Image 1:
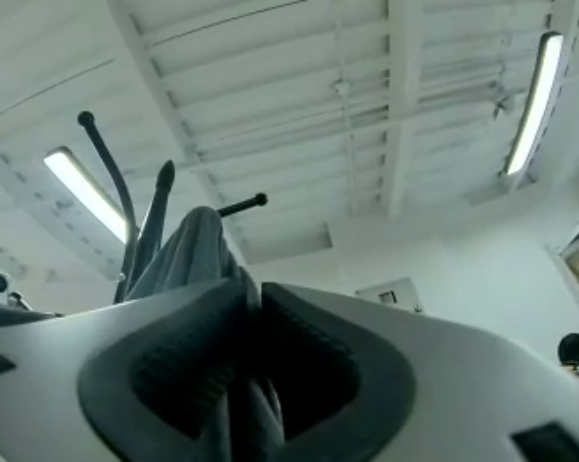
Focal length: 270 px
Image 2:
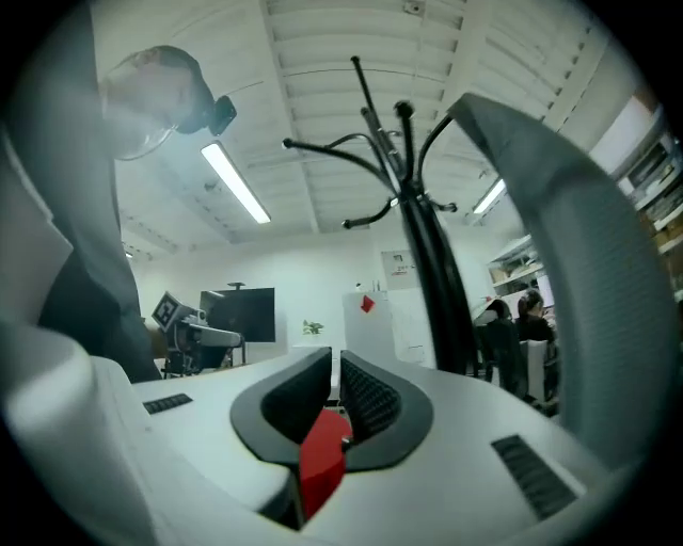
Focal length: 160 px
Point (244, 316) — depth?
about 185 cm
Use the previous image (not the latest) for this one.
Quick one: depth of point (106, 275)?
about 277 cm
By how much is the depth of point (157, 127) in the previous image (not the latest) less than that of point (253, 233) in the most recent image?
139 cm
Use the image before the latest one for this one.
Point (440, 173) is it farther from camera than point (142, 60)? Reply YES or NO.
YES
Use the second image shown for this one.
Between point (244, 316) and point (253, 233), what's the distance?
about 158 cm
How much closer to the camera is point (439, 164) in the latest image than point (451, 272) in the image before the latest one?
44 cm
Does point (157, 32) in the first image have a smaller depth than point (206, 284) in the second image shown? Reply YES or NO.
YES
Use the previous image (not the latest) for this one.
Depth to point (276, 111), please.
about 156 cm
